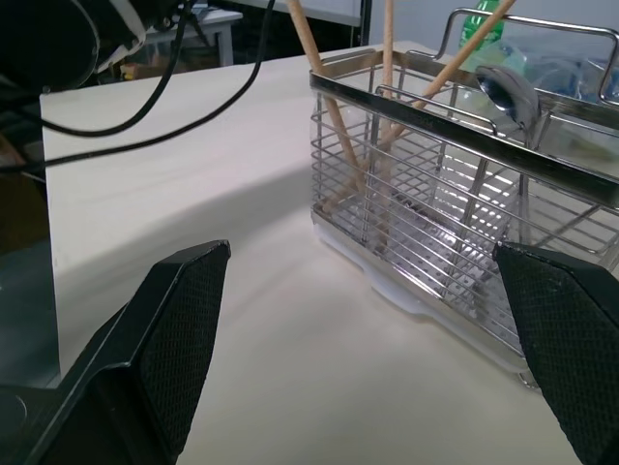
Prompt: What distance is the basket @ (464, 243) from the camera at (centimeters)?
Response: The depth is 21.2 cm.

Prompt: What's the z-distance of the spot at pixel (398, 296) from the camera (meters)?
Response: 0.276 m.

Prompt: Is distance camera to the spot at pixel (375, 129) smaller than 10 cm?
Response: no

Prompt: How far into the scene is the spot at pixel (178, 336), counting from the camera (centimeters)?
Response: The camera is 6.8 cm from the spot at pixel (178, 336).

